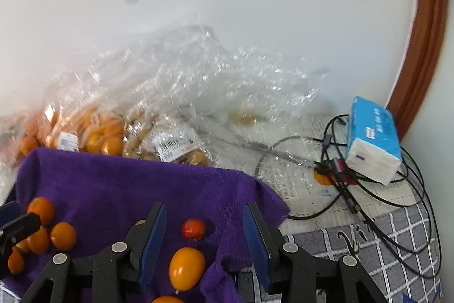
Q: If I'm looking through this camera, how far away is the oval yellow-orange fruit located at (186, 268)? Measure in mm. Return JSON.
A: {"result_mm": 156}
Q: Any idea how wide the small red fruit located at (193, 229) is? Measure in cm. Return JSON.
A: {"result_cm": 2.4}
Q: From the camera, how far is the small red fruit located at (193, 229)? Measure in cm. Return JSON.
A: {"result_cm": 18.8}
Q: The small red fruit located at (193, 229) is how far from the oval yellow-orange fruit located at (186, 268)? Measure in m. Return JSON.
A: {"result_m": 0.041}
